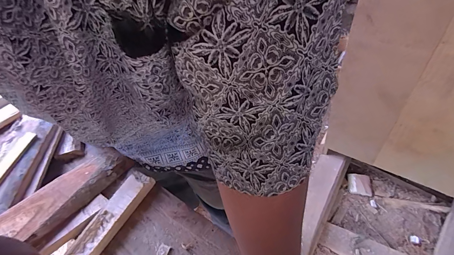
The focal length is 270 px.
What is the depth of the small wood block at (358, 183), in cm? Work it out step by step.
Opposite edges: (348, 185), (371, 185)
Actual size ≈ 9.9 cm
Size in the image = 371 − 348 = 23 px
Depth = focal length × actual size / size in the image = 270 × 9.9 / 23 = 116.2 cm
